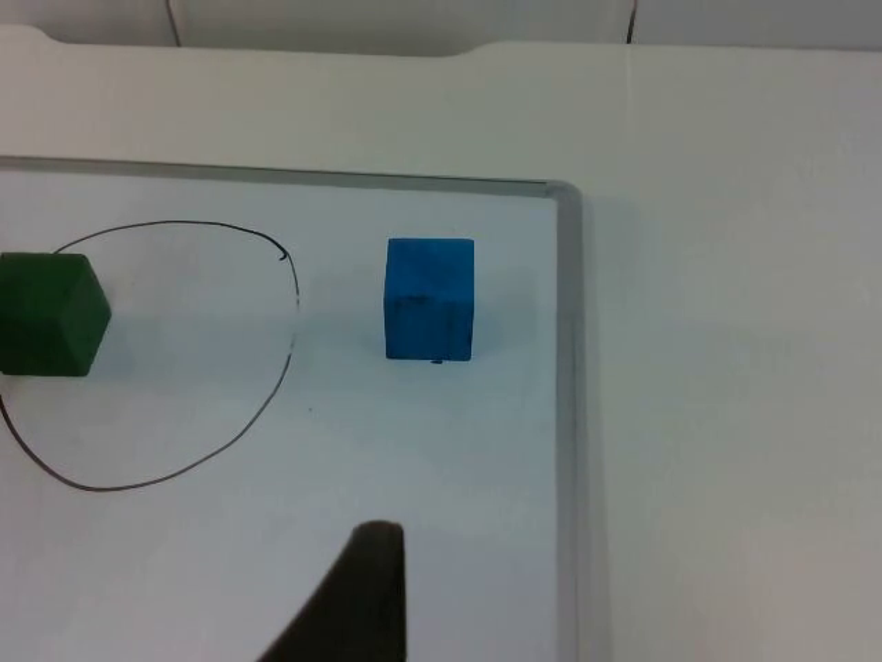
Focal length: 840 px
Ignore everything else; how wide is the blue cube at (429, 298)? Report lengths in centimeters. About 4.8 centimeters.
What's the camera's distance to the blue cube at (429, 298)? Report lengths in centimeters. About 44.5 centimeters.
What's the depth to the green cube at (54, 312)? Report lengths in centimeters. About 44.2 centimeters.
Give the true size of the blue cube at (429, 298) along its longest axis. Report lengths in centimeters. About 6.9 centimeters.
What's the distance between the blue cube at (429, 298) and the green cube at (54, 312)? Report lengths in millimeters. About 195 millimeters.
